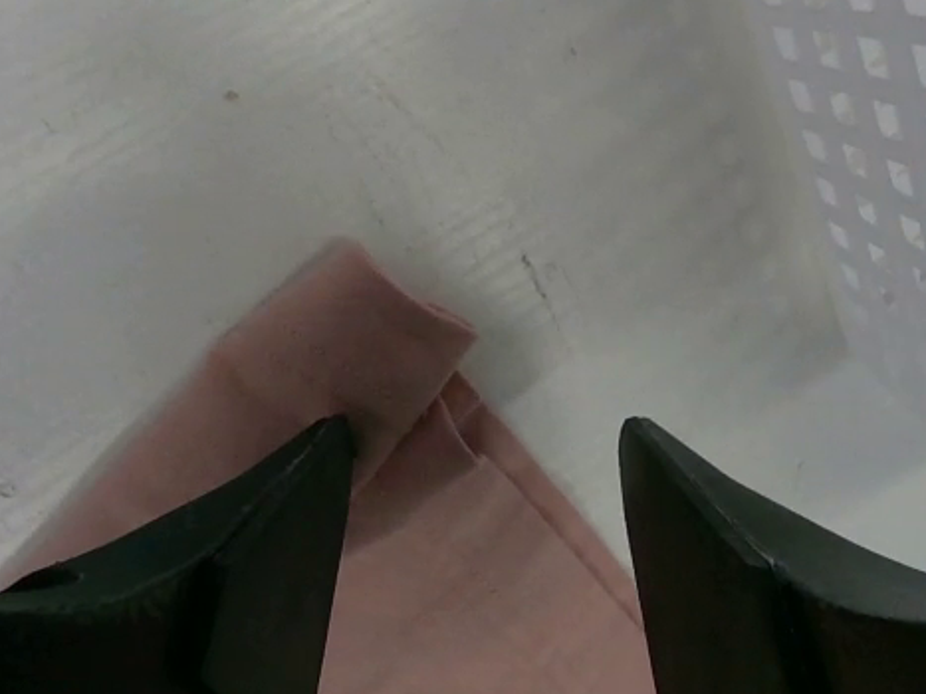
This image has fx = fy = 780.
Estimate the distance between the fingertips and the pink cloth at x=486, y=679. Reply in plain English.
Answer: My estimate: 0.081 m.
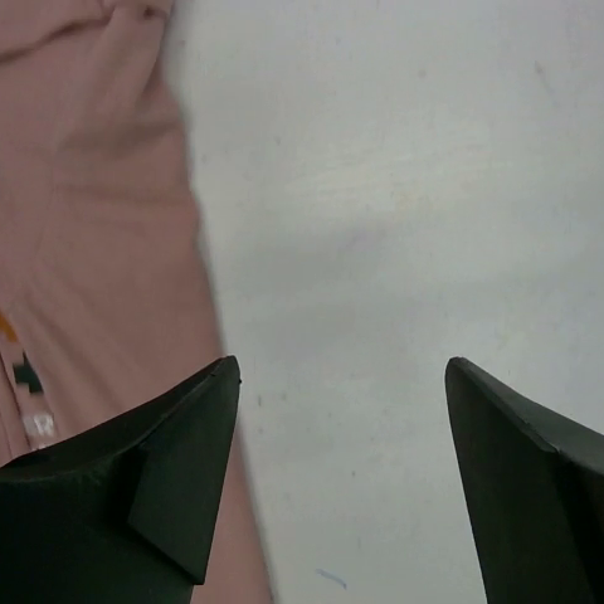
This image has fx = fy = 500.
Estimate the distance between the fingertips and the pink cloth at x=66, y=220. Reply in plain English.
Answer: My estimate: 0.218 m.
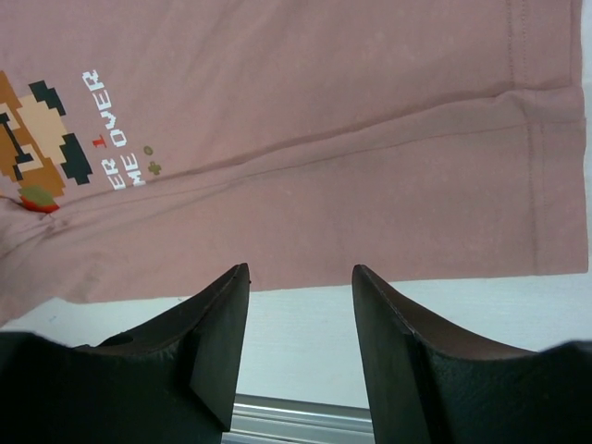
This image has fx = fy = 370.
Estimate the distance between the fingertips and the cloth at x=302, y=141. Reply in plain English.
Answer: My estimate: 0.114 m.
